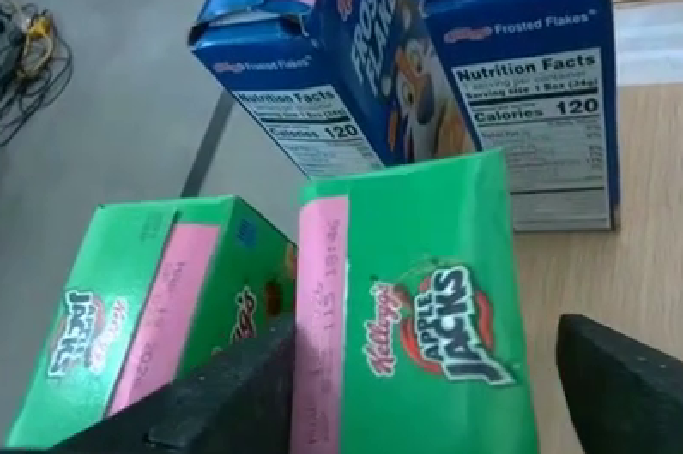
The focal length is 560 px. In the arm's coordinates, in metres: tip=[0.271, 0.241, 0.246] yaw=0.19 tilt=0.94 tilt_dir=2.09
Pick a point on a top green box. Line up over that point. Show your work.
Top green box: pixel (426, 353)
Going straight down, the gripper lands at: (432, 336)
Offset right in the image ≈ 0.005 m
Offset up in the image ≈ -0.008 m
Image right, in the arm's axes = (cos(yaw), sin(yaw)) = (cos(0.19), sin(0.19)) = (0.982, 0.189)
Image up, in the arm's axes = (-sin(yaw), cos(yaw)) = (-0.189, 0.982)
Move = offset right · image right + offset up · image up = 0.005 · (0.982, 0.189) + (-0.008) · (-0.189, 0.982) = (0.006, -0.007) m
Target = tip + move = (0.271, 0.241) + (0.006, -0.007) = (0.277, 0.234) m
Distance to move = √(0.006² + (-0.007)²) = 0.009 m
Lined up before the move (within 0.02 m)? 0.009 < 0.02, so yes
